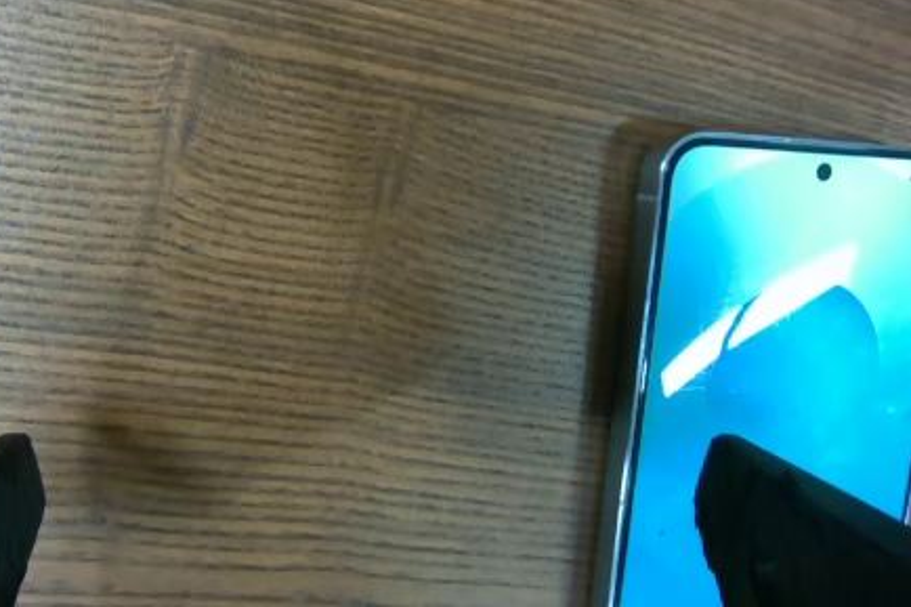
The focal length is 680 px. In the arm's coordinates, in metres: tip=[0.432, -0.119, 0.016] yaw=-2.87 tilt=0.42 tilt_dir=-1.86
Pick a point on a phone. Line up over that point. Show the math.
Phone: pixel (798, 229)
Spot straight below the gripper: (336, 404)
Gap right in the picture ≈ 0.089 m
Gap up in the picture ≈ 0.030 m
Picture right, in the arm's axes = (cos(yaw), sin(yaw)) = (cos(-2.87), sin(-2.87)) = (-0.963, -0.268)
Picture up, in the arm's axes = (-sin(yaw), cos(yaw)) = (0.268, -0.963)
Move = gap right · picture right + gap up · picture up = 0.089 · (-0.963, -0.268) + 0.030 · (0.268, -0.963) = (-0.078, -0.053) m
Target = tip + move = (0.432, -0.119) + (-0.078, -0.053) = (0.354, -0.172) m
Distance to move = √((-0.078)² + (-0.053)²) = 0.094 m
Lined up to begin with (within 0.02 m)? 0.094 ≥ 0.02, so no
